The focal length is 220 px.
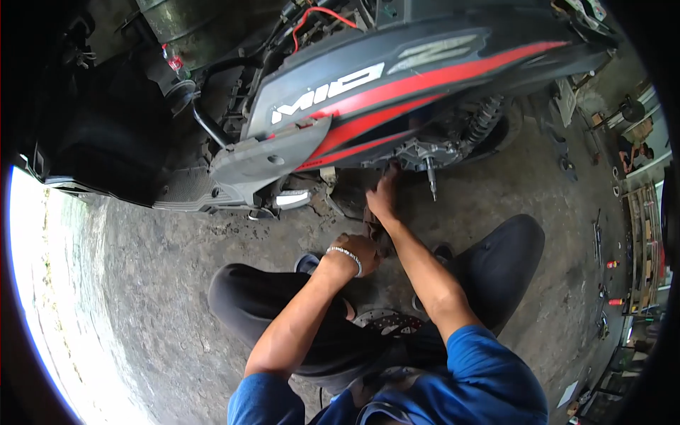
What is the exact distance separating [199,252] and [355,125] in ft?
2.61

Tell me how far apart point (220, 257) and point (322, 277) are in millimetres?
592

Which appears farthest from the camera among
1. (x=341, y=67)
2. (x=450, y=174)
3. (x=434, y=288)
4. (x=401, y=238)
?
(x=450, y=174)

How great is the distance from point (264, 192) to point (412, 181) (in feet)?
1.84

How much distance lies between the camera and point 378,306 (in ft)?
2.37

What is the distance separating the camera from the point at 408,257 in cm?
41.8

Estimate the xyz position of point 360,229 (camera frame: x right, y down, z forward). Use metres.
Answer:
(0.051, 0.047, 0.760)

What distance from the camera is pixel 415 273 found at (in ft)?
1.29

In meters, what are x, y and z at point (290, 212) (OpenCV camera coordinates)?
(-0.198, -0.012, 0.759)

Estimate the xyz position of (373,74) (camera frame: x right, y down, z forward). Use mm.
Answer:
(24, -119, 155)

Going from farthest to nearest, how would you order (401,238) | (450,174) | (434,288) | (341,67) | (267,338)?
(450,174) → (401,238) → (434,288) → (267,338) → (341,67)

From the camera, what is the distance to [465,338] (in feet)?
0.76

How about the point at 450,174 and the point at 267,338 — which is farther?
the point at 450,174

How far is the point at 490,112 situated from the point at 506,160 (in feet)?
2.34

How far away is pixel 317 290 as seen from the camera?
304mm

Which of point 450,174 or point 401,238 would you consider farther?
point 450,174

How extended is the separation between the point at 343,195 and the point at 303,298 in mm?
514

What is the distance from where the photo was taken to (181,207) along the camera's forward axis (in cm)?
48.0

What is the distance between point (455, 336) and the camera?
0.25m

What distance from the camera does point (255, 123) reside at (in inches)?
8.46

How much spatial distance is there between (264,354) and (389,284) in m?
0.54

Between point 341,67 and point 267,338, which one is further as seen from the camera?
point 267,338

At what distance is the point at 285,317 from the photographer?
0.30 meters
